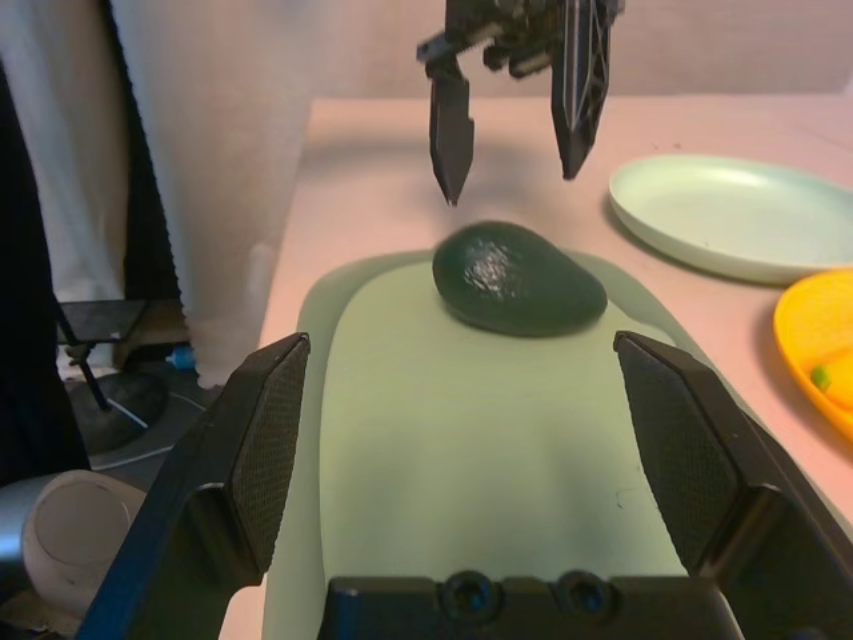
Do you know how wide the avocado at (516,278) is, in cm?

5.8 cm

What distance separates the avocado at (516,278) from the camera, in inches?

10.7 in

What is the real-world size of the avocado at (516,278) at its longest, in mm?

96 mm

